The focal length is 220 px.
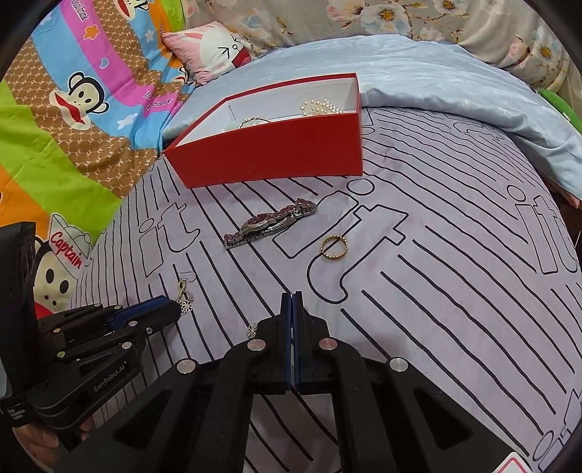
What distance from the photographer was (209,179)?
25.5 cm

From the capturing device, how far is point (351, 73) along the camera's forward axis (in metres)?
0.252

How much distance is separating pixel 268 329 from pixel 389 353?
0.076 meters

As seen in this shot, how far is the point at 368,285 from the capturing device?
142 millimetres

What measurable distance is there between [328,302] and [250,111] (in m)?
0.348

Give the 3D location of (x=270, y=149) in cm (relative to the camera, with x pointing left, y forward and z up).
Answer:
(2.1, 20.3, 9.1)

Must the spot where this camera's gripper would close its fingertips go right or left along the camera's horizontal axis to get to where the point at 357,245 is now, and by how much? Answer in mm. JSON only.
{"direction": "right", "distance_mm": 47}

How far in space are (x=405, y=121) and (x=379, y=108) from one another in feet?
0.196

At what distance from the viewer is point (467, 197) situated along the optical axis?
0.155 meters

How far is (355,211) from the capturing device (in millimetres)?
179

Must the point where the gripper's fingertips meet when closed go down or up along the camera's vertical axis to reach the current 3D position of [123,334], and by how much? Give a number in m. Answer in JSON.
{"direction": "down", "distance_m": 0.018}

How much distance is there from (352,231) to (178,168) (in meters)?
0.223

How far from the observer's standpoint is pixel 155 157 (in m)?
0.424

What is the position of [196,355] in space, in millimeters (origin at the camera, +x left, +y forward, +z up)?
(71, 143, -82)

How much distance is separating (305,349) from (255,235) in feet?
0.425

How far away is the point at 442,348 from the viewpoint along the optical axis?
10.3 cm

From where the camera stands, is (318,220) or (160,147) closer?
(318,220)

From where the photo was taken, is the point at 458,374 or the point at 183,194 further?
the point at 183,194

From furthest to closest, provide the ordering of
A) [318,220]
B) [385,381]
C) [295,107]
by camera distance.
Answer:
1. [295,107]
2. [318,220]
3. [385,381]

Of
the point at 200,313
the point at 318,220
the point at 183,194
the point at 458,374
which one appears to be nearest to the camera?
the point at 458,374

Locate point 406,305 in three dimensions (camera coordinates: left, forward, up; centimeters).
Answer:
(-7.3, 12.7, -3.8)

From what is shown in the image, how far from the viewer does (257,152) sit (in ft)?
0.683

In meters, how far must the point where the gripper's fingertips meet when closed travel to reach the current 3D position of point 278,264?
0.049

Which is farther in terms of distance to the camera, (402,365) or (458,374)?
(458,374)

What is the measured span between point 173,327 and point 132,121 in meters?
0.562

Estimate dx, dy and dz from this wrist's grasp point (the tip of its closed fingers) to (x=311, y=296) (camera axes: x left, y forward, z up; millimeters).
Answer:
(-12, 21, 2)

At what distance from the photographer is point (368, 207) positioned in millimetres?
179
